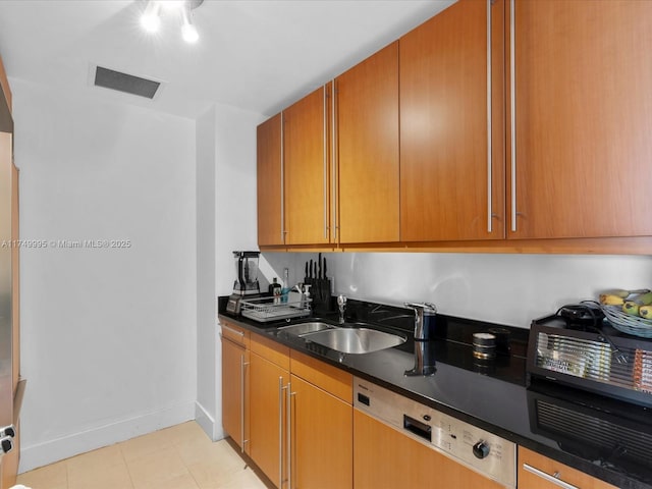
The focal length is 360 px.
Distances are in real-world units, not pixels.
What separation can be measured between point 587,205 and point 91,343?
9.13 feet

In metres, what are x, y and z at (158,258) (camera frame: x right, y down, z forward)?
(-1.23, 0.10, 2.64)

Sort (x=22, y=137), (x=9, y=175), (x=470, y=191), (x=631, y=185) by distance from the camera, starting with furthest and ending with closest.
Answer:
(x=22, y=137), (x=9, y=175), (x=470, y=191), (x=631, y=185)

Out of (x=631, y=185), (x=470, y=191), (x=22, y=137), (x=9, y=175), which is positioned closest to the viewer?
(x=631, y=185)

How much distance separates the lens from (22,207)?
2.16 meters

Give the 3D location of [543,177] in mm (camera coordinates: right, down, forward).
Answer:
(661, -203, 1095)

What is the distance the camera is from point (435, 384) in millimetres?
1212

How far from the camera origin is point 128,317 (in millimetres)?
2527

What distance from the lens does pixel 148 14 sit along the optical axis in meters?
1.46

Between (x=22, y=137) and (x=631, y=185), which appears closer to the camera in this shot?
(x=631, y=185)

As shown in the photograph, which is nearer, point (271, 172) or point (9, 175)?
point (9, 175)

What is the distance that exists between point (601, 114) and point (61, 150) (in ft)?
9.10

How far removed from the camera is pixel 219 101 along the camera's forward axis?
2.50 metres

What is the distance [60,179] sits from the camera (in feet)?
7.51

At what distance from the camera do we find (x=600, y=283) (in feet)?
4.31

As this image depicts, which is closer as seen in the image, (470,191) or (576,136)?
(576,136)

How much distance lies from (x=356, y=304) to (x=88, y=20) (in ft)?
6.55

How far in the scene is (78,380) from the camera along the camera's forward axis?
2346 mm

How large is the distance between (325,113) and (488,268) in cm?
116

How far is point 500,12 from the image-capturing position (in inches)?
46.7

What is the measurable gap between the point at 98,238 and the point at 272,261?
118 cm

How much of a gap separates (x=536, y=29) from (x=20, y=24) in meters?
2.12

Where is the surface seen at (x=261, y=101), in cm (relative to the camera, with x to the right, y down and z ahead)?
(-45, -100, 252)
